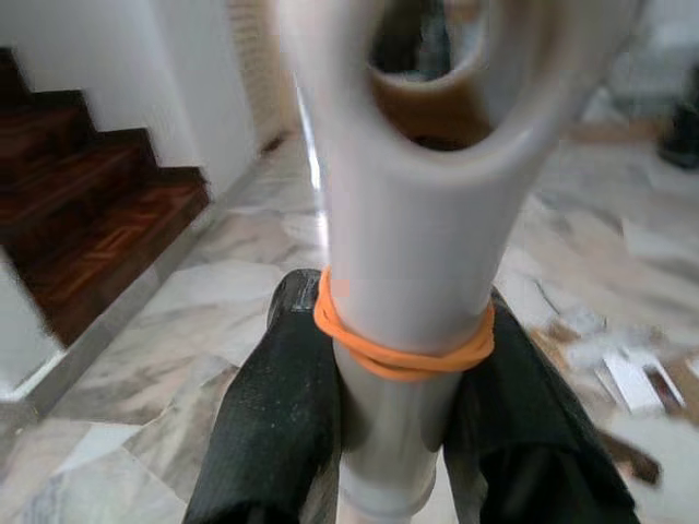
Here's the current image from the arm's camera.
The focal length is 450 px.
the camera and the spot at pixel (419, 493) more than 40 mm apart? yes
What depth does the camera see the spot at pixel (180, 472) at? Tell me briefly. 933 mm from the camera.
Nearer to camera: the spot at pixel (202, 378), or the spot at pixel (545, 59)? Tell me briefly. It looks like the spot at pixel (545, 59) is nearer.
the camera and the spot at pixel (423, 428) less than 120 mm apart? yes
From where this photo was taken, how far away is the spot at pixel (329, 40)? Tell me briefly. It's roughly 51 mm from the lens.
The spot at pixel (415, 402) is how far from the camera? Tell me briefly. Its depth is about 64 mm.
